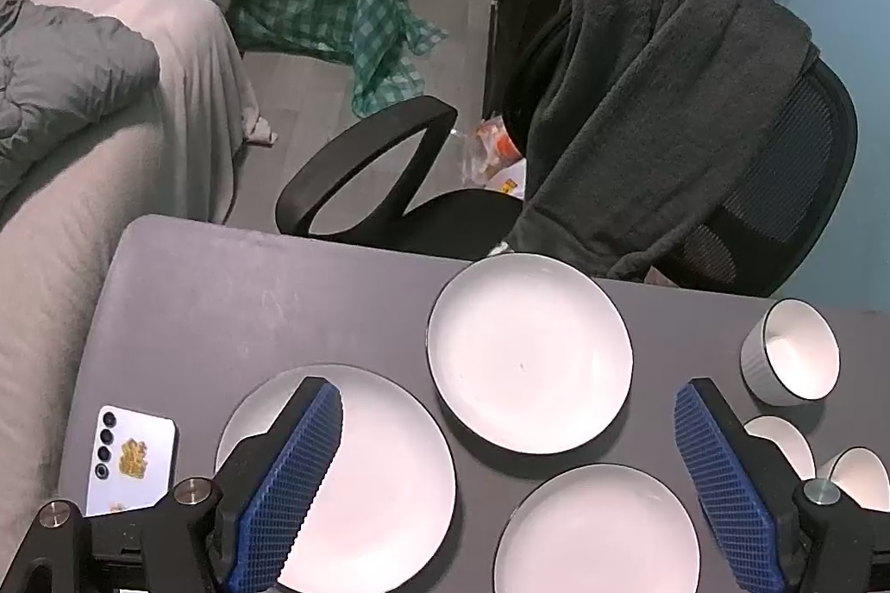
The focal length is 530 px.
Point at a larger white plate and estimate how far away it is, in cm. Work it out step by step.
Location: (530, 355)
Edge pixels: (454, 278), (604, 428)
Apparent size = sqrt((604 - 454)^2 + (428 - 278)^2) = 212 px
True size: about 16.5 cm
Depth = focal length * true size / apparent size = 530 * 16.5 / 212 = 41.2 cm
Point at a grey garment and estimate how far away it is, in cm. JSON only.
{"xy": [679, 71], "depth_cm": 54.2}
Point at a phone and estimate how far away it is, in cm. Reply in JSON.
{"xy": [132, 445], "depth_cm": 29.5}
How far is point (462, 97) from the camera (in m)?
1.47
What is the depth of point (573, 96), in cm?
60.8
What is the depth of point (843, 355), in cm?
52.4
